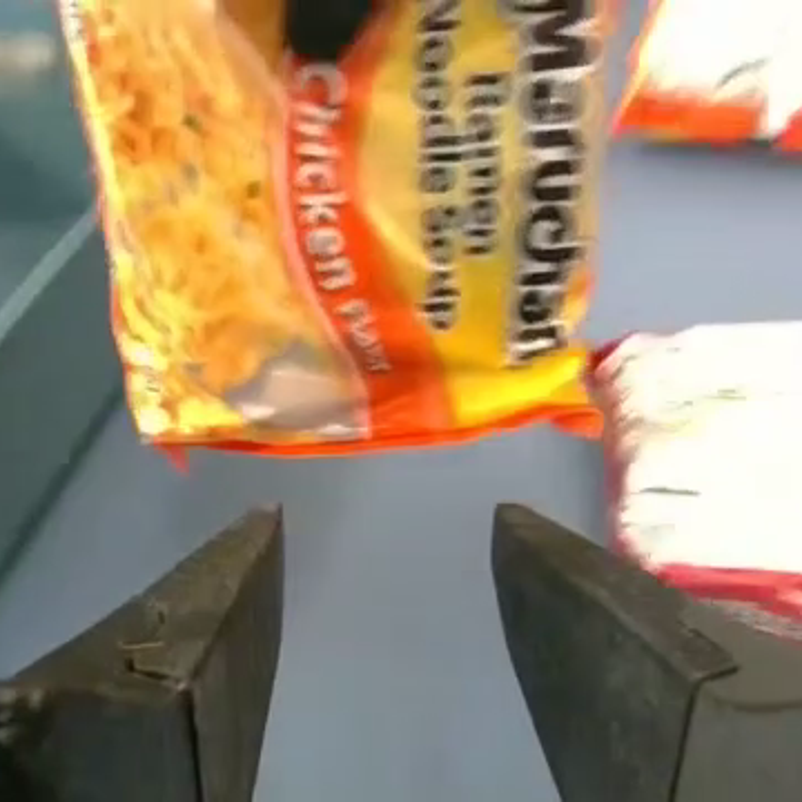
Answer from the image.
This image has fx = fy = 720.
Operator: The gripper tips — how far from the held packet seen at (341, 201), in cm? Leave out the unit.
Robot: 6.8
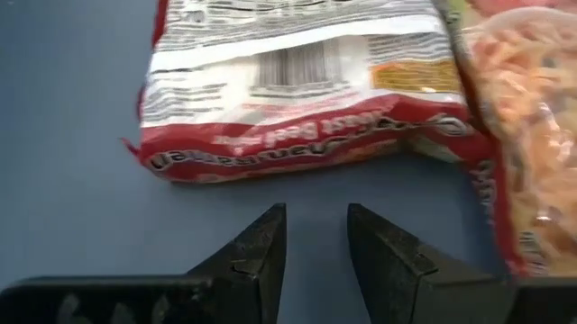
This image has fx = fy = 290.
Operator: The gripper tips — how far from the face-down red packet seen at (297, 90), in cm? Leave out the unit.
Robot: 4.6
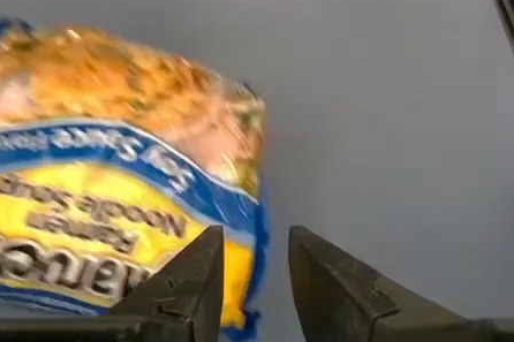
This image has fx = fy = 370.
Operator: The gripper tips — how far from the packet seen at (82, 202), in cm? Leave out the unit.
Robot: 6.1
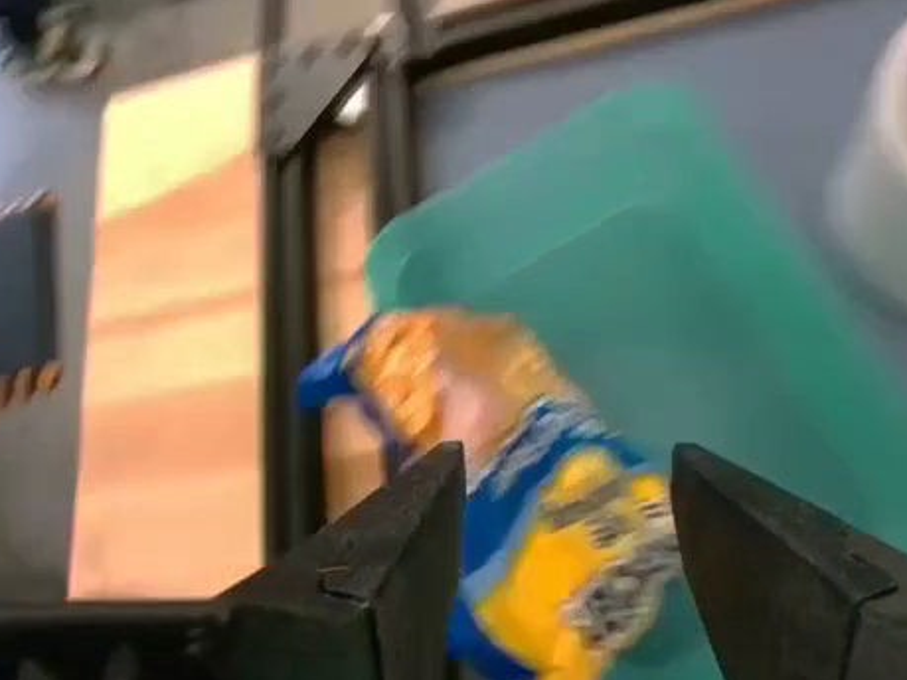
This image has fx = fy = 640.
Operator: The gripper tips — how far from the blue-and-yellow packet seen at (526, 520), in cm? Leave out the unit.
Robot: 4.6
